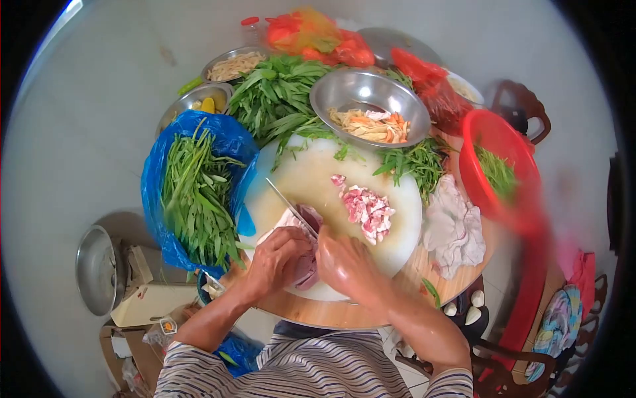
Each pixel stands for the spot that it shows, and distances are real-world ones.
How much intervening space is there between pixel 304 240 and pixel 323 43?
713 mm

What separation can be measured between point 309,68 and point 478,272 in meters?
0.71

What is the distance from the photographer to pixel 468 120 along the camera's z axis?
387mm

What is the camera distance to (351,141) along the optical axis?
1.501ft

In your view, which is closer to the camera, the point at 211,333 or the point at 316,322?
the point at 211,333

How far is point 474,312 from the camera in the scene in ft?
1.87

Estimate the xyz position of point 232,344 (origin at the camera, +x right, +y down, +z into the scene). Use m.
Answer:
(-0.424, 0.759, 0.846)

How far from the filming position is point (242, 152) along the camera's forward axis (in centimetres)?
44.4

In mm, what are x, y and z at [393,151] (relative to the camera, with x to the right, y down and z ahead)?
(191, -119, 437)

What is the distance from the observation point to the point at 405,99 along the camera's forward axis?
471 millimetres

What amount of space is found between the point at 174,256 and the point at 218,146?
0.875ft

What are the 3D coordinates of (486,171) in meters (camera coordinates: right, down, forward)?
(0.452, -0.083, 0.377)

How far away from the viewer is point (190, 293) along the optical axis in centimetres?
91.2

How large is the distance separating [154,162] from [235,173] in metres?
0.21

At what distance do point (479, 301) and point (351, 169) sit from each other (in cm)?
81.9

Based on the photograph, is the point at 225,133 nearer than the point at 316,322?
No

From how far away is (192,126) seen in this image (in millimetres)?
409

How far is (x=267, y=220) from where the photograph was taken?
1.449 ft

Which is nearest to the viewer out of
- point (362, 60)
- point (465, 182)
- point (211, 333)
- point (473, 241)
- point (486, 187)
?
point (211, 333)

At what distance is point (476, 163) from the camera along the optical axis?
34.9cm

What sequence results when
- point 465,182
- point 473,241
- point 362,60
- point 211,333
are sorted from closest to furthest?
1. point 211,333
2. point 473,241
3. point 465,182
4. point 362,60

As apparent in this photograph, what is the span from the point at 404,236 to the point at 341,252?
19.7cm

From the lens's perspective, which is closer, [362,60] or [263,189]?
[263,189]
